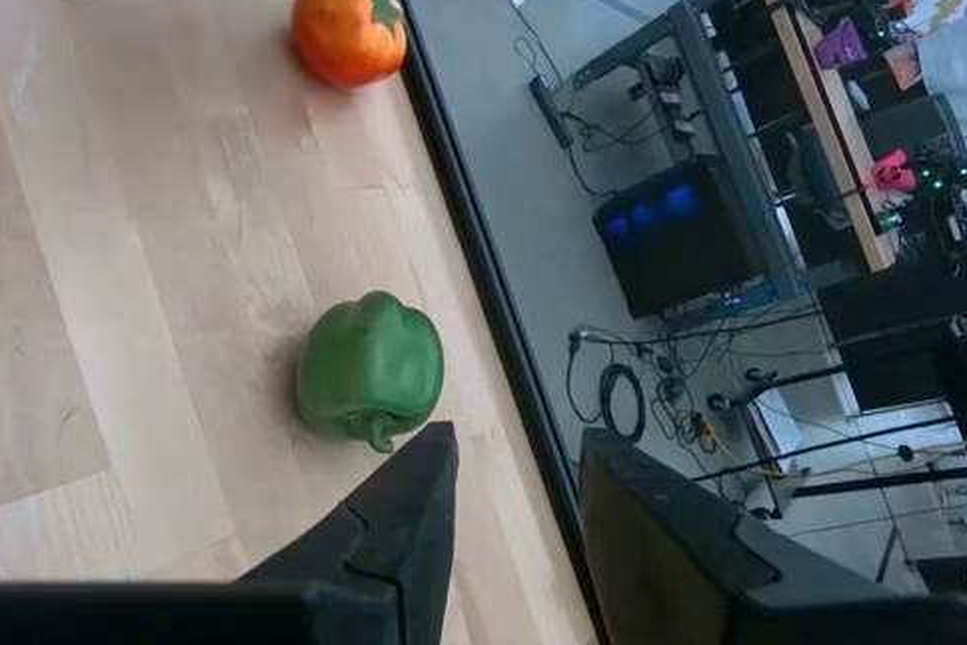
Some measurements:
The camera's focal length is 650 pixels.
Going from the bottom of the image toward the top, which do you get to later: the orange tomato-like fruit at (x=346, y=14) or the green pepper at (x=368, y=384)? The orange tomato-like fruit
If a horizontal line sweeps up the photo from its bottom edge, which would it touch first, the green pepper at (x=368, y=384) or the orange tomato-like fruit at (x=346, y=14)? The green pepper
